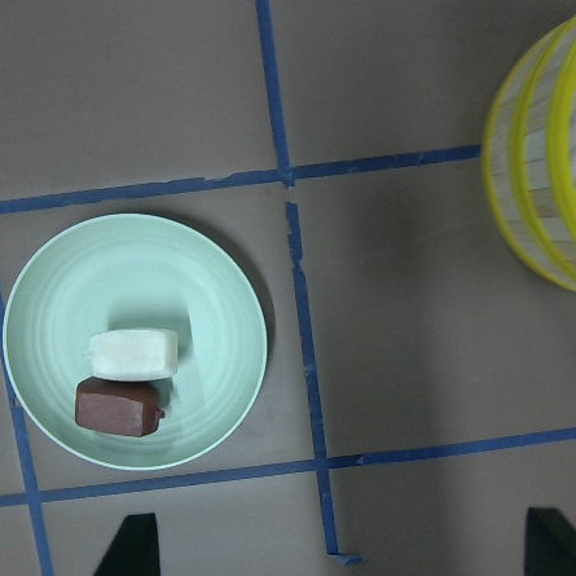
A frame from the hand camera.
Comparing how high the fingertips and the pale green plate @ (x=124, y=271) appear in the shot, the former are lower.
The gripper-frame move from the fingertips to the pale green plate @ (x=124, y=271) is 14.5 cm left, 5.5 cm up and 31.8 cm forward.
